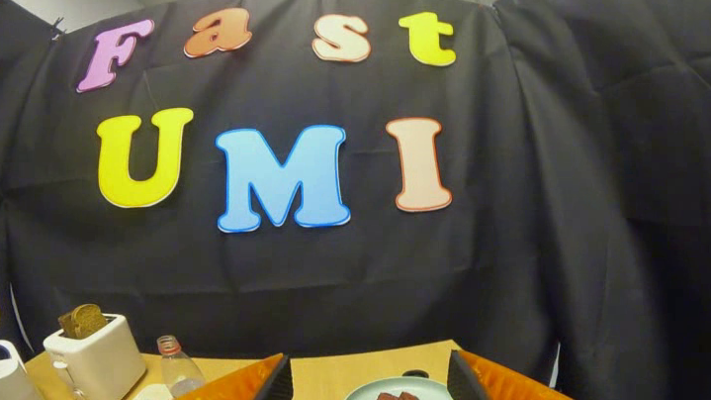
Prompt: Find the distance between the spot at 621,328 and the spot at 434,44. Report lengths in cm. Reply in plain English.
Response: ~112.1 cm

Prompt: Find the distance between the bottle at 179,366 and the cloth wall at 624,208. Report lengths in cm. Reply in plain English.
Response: ~94.0 cm

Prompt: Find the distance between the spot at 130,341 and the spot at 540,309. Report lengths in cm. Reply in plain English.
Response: ~102.7 cm

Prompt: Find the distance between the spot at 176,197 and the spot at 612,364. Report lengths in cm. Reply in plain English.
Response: ~124.5 cm

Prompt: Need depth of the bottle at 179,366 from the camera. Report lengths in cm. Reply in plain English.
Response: I'd say 32.4 cm.

